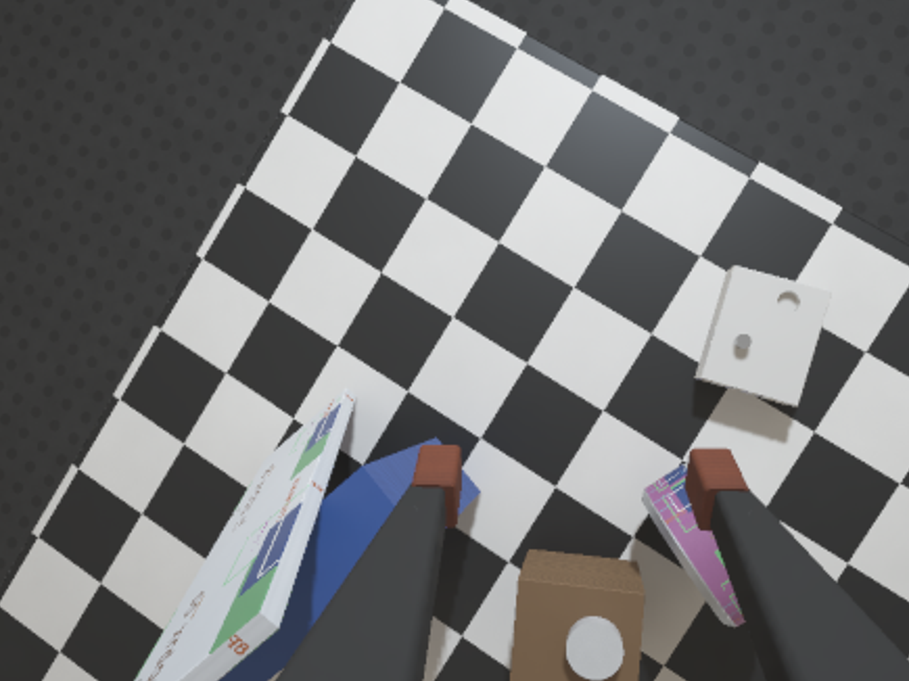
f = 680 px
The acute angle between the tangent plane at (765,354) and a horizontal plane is 0 degrees.
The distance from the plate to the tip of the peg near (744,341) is 0.7 centimeters.
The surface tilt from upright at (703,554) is 79 degrees.
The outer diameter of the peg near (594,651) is 3.0 centimeters.
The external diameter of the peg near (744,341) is 0.9 centimeters.
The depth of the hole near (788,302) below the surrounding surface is 0.5 centimeters.
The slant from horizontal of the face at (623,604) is 0 degrees.
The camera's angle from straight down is 12 degrees.
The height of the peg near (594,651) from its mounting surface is 0.9 centimeters.
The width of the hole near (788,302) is 1.3 centimeters.
